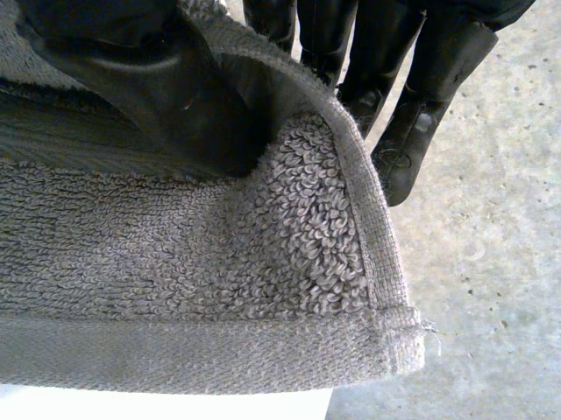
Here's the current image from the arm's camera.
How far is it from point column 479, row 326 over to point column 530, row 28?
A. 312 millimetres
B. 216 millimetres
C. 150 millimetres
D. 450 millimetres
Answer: D. 450 millimetres
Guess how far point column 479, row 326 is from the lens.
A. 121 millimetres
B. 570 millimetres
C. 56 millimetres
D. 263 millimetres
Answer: B. 570 millimetres
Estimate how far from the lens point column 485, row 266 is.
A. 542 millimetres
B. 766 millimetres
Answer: A. 542 millimetres
